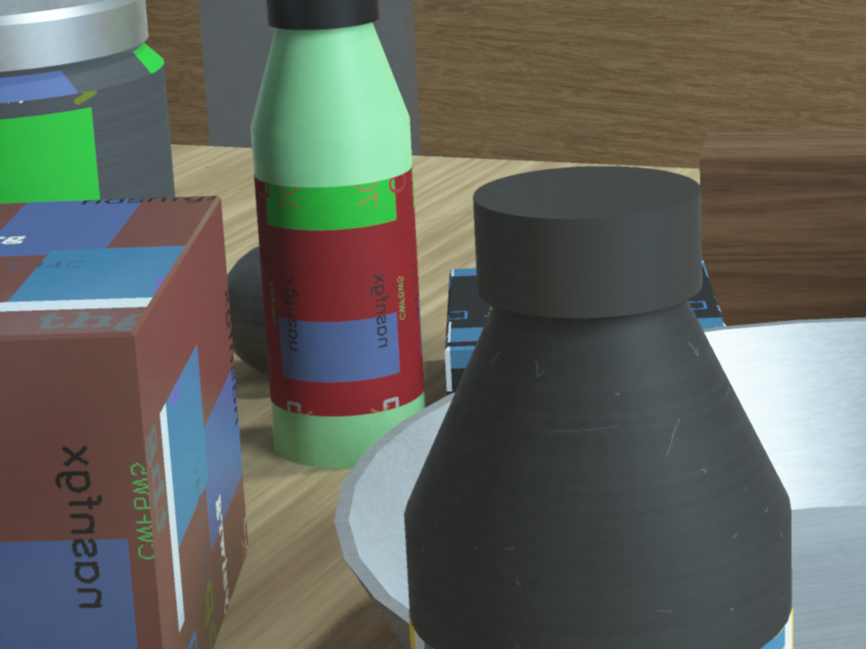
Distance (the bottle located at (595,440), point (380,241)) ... 0.33 metres
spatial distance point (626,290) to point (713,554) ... 0.04 metres
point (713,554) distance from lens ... 0.29 metres
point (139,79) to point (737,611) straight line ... 0.31 metres
